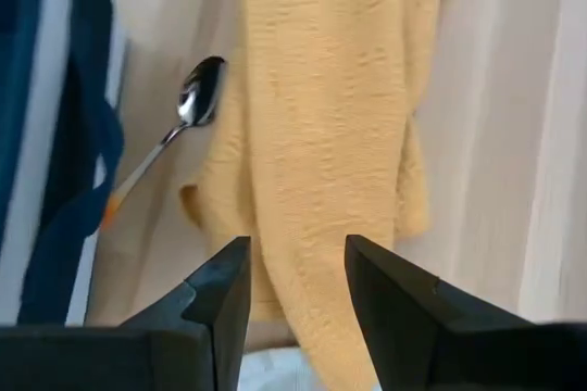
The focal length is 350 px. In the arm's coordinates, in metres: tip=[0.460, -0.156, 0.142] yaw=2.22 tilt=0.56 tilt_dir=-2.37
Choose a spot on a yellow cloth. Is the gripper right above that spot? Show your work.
Yellow cloth: at (311, 175)
Where the gripper would land: (296, 260)
Gap right in the picture ≈ 0.009 m
Gap up in the picture ≈ 0.048 m
Picture right, in the arm's axes = (cos(yaw), sin(yaw)) = (cos(2.22), sin(2.22)) = (-0.605, 0.797)
Picture up, in the arm's axes = (-sin(yaw), cos(yaw)) = (-0.797, -0.605)
Move = gap right × picture right + gap up × picture up = 0.009 × (-0.605, 0.797) + 0.048 × (-0.797, -0.605) = (-0.044, -0.022) m
Goal = tip + move = (0.460, -0.156) + (-0.044, -0.022) = (0.416, -0.178) m
Length of the move = √((-0.044)² + (-0.022)²) = 0.049 m
Lined up (within 0.02 m)? 0.049 ≥ 0.02, so no
